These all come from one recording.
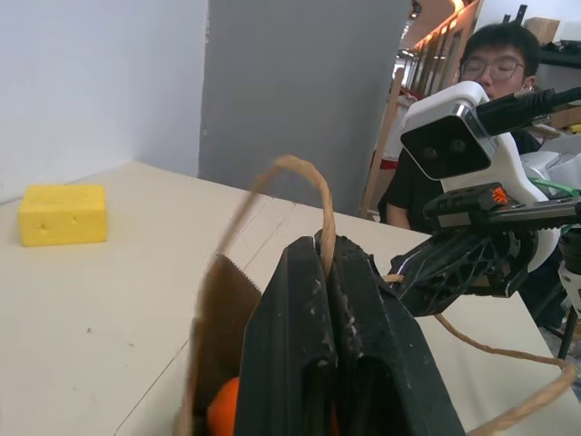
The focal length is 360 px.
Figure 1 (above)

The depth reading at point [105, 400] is 28 cm.
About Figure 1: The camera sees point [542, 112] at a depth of 15 cm.
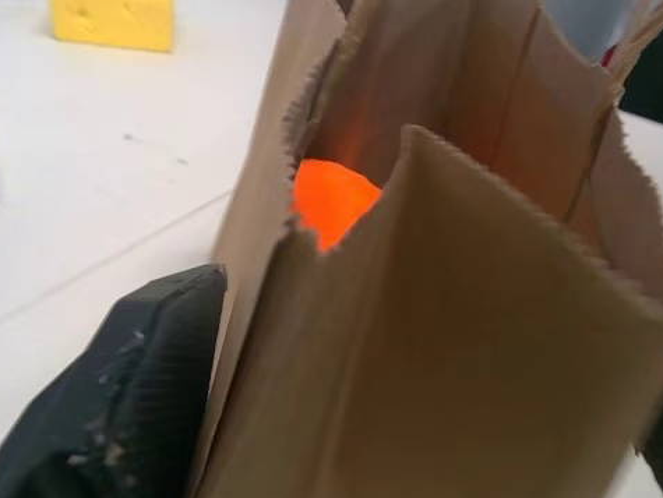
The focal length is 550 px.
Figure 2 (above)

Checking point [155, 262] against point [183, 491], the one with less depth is point [183, 491].
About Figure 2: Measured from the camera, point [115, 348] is 7 cm away.
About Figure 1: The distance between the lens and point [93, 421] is 26 cm.
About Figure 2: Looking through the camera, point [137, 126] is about 39 cm away.
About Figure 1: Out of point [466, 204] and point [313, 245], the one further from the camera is point [466, 204].
